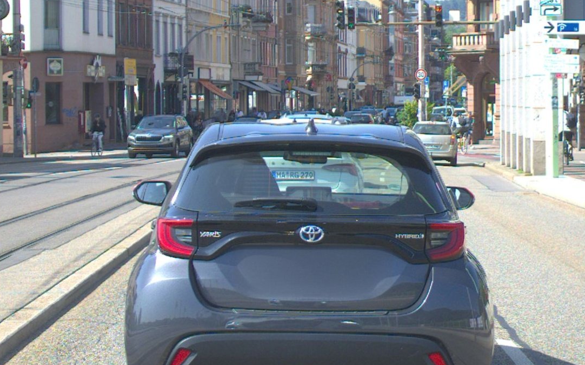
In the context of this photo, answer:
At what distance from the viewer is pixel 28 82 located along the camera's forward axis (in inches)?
3096

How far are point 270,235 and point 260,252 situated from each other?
100 mm

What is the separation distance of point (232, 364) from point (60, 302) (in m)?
5.94

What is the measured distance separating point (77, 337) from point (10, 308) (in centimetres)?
144

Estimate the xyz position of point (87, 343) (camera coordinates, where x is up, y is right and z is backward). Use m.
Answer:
(-1.05, -1.34, -12.20)

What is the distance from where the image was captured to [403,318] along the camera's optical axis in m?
8.35

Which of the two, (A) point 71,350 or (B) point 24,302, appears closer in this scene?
(A) point 71,350

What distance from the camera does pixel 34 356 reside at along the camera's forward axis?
11.4m

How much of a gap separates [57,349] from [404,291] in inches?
161

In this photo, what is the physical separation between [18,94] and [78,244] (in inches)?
2159

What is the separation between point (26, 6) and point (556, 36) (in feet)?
96.9

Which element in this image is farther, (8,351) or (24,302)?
(24,302)

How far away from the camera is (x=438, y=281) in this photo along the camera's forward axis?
329 inches

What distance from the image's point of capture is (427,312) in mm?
8312

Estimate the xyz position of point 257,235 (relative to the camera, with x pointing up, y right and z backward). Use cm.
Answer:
(-24, -16, -839)

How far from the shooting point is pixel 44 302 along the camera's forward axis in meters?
14.0

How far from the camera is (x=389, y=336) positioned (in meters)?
8.28

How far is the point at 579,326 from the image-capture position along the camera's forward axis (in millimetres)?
13791

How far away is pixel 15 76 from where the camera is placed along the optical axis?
7433 centimetres

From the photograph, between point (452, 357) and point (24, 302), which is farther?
point (24, 302)

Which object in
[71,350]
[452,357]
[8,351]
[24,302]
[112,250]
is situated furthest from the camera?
[112,250]

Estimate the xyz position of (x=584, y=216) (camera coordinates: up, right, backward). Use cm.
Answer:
(-51, 445, -2813)

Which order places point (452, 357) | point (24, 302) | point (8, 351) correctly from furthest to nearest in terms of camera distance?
point (24, 302) > point (8, 351) > point (452, 357)
